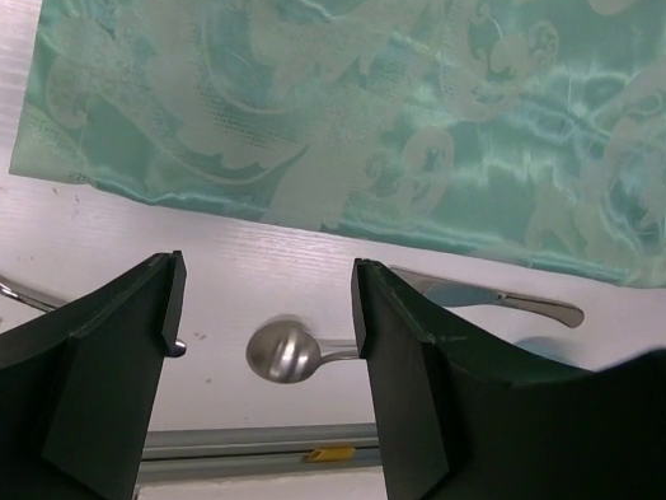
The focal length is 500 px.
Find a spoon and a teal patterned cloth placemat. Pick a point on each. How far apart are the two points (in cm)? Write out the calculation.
Spoon: at (282, 353), depth ≈ 34.6 cm
Teal patterned cloth placemat: at (453, 76), depth ≈ 29.8 cm
Gap in the image plane ≈ 20.6 cm
Depth gap = 34.6 - 29.8 = 4.8 cm
Distance = √(gap in the image plane² + depth gap²) = √(20.6² + 4.8²) = 21.2 cm
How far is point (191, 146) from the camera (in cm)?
26.6
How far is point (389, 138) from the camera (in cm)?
30.1
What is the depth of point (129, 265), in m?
0.292
